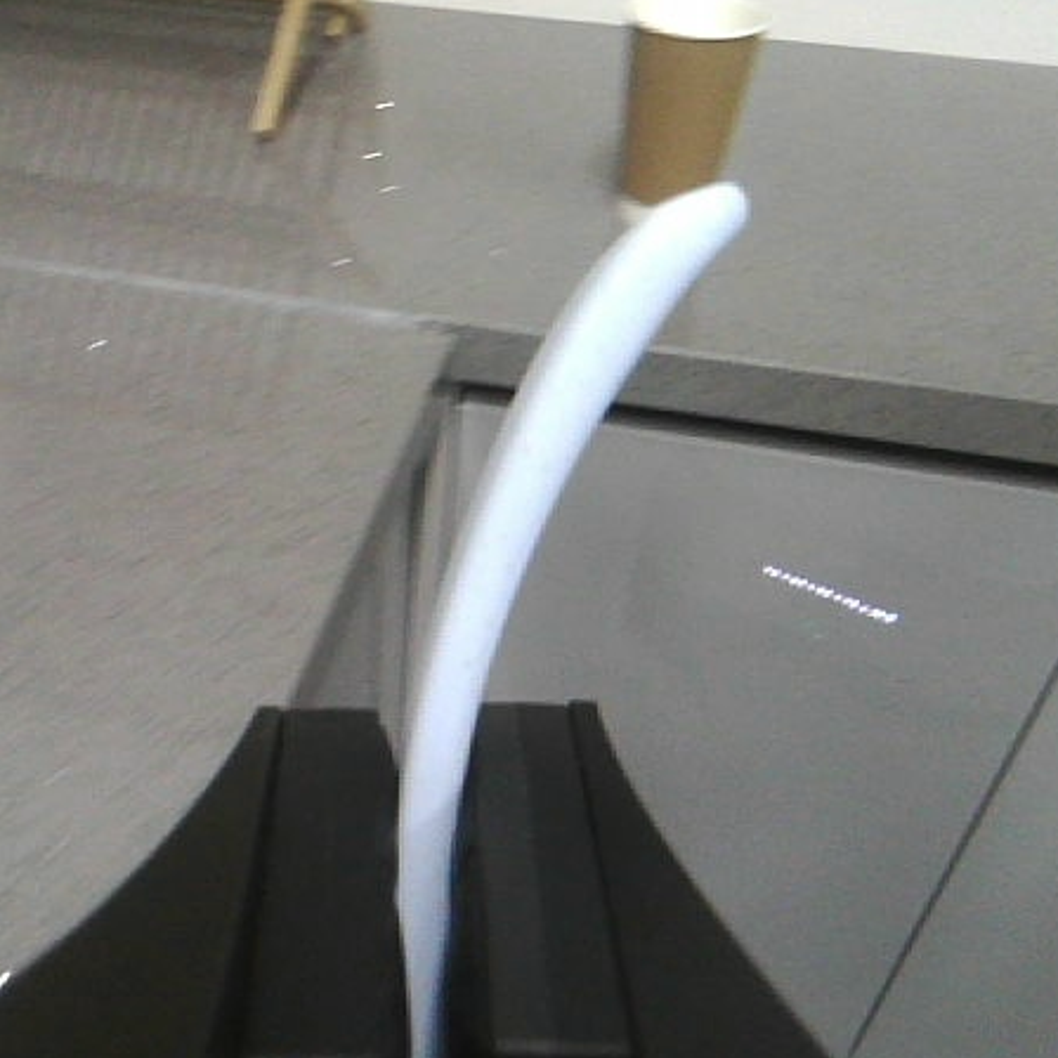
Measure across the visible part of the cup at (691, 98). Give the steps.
Real size ≈ 7.0 cm
Edge pixels: (630, 96), (743, 100)
Apparent size = √((743 − 630)² + (100 − 96)²) = 113 px
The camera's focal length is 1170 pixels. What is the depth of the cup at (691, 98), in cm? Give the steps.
Depth = focal length × real size / apparent size = 1170 × 7.0 / 113 = 72.5 cm
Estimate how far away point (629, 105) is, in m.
0.77
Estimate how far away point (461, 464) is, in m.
0.76
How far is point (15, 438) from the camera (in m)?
0.59
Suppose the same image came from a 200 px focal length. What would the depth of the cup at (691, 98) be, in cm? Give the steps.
Depth = focal length × real size / apparent size = 200 × 7.0 / 113 = 12.4 cm
